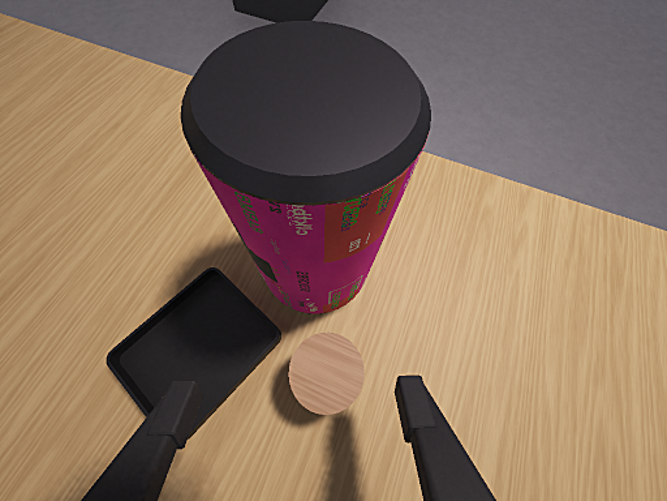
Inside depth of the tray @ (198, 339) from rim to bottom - 8 millimeters
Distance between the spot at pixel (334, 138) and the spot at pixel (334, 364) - 100 millimeters
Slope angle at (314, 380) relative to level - 0 deg
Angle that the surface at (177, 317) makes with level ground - 1 deg
